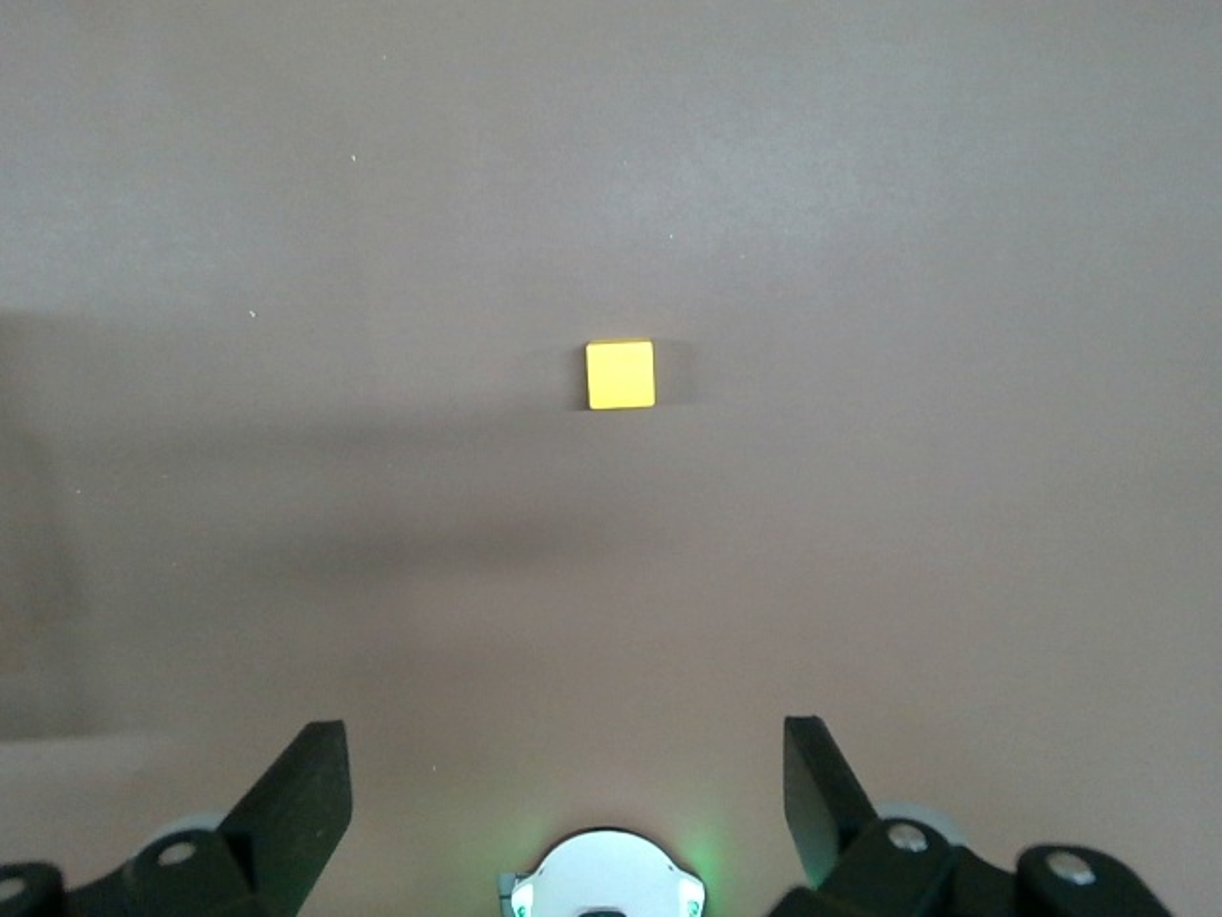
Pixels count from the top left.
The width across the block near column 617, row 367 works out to 2 inches.
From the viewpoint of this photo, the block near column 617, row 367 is 22 inches away.
